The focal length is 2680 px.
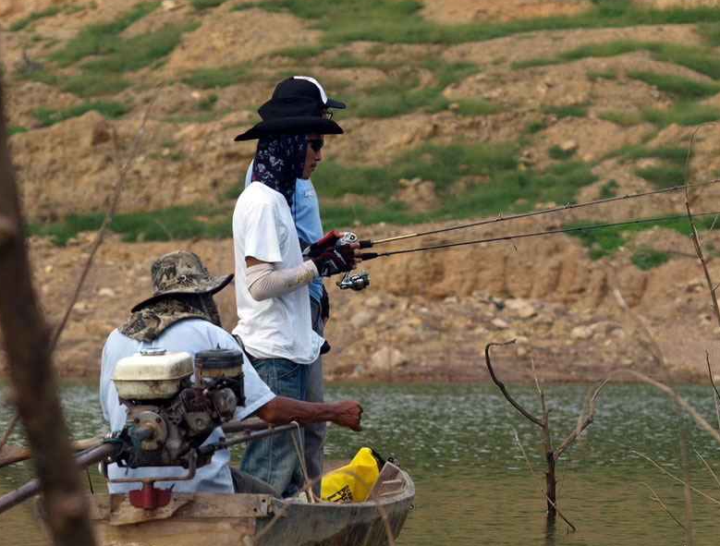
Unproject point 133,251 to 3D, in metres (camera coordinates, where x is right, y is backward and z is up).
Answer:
(-4.32, -51.12, 0.41)

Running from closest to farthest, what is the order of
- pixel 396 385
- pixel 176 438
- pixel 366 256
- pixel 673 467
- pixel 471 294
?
pixel 176 438
pixel 366 256
pixel 673 467
pixel 396 385
pixel 471 294

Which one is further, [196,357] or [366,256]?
[366,256]

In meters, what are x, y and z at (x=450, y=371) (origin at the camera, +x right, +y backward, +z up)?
(1.41, -41.74, -1.54)

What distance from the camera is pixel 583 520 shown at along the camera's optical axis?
1620 centimetres

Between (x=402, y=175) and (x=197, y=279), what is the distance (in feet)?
152

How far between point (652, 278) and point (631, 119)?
10.8 meters

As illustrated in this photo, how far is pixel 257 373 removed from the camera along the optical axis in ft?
34.6

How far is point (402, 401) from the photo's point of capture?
1337 inches

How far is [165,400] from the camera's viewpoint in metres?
8.94

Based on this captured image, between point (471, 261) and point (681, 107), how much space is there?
1416 centimetres

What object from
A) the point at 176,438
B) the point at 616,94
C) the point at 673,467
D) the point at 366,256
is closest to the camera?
the point at 176,438

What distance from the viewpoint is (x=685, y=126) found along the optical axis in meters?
57.2

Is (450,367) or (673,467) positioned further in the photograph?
(450,367)

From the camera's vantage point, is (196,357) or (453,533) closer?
(196,357)

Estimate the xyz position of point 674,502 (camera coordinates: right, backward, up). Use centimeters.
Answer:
(209, -1785, -153)

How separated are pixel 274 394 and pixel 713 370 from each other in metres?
30.9

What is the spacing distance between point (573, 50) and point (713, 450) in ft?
144

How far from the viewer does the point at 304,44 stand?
71033 mm

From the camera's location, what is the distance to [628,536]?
15.2 m

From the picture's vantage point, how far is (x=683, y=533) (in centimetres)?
1527

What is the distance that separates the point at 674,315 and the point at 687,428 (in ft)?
60.3

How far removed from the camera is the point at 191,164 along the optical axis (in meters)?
57.1
